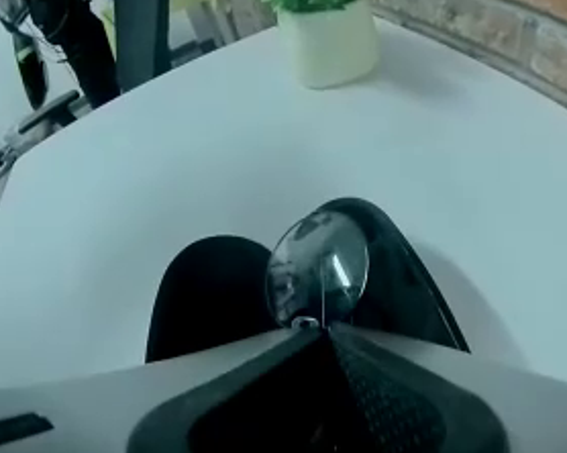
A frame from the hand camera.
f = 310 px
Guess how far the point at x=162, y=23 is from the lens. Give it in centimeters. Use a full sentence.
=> In this image, the depth of the point at x=162, y=23 is roughly 57.1 centimeters.
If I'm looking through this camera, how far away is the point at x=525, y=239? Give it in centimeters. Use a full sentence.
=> The range from the camera to the point at x=525, y=239 is 16.3 centimeters.
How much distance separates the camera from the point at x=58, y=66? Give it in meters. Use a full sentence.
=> The point at x=58, y=66 sits 1.962 meters from the camera.
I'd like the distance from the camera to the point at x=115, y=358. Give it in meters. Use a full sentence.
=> Along the camera's viewing axis, the point at x=115, y=358 is 0.196 meters out.
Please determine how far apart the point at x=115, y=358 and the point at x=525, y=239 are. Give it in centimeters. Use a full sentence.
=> The distance separating the point at x=115, y=358 and the point at x=525, y=239 is roughly 27.8 centimeters.
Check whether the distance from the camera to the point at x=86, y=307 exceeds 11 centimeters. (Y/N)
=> Y.
